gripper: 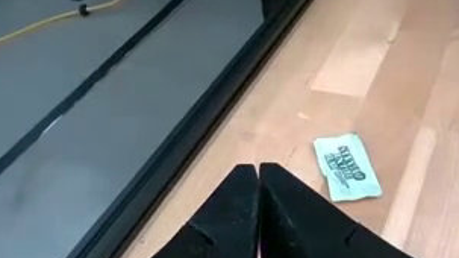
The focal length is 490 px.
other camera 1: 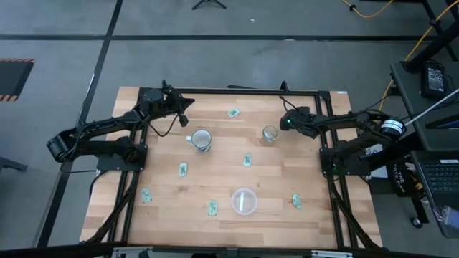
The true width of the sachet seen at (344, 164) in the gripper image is 3.4 centimetres.
